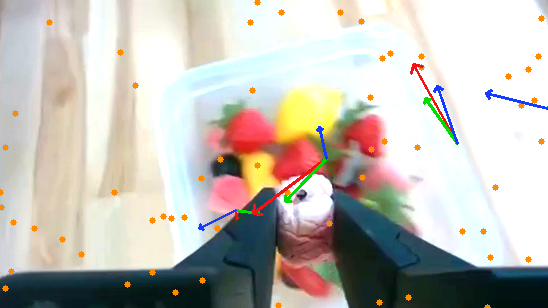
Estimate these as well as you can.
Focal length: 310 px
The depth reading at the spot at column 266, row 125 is 23 cm.
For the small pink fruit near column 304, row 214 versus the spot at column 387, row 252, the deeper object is the small pink fruit near column 304, row 214.
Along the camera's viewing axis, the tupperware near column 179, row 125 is 21 cm out.
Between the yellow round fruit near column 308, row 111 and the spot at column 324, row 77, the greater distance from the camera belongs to the spot at column 324, row 77.
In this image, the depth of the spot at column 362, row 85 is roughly 27 cm.
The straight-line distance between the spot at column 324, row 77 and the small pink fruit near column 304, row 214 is 20 cm.
